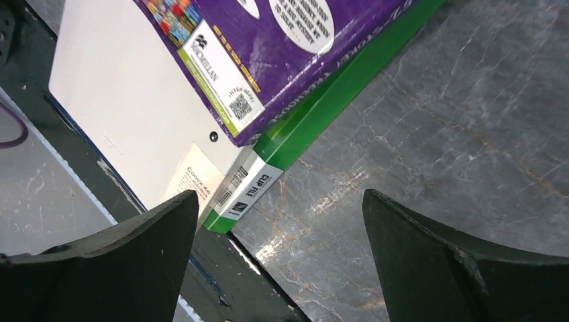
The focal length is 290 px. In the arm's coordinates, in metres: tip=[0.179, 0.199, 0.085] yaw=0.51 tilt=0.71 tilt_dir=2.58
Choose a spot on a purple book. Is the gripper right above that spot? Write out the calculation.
Purple book: pixel (257, 49)
Spot straight below the gripper: (320, 157)
Gap right in the picture ≈ -0.023 m
Gap up in the picture ≈ 0.073 m
Picture right, in the arm's axes = (cos(yaw), sin(yaw)) = (cos(0.51), sin(0.51)) = (0.873, 0.488)
Picture up, in the arm's axes = (-sin(yaw), cos(yaw)) = (-0.488, 0.873)
Move = gap right × picture right + gap up × picture up = -0.023 × (0.873, 0.488) + 0.073 × (-0.488, 0.873) = (-0.056, 0.053) m
Target = tip + move = (0.179, 0.199) + (-0.056, 0.053) = (0.123, 0.252) m
Length of the move = √((-0.056)² + 0.053²) = 0.077 m
Lined up (within 0.02 m)? 0.077 ≥ 0.02, so no
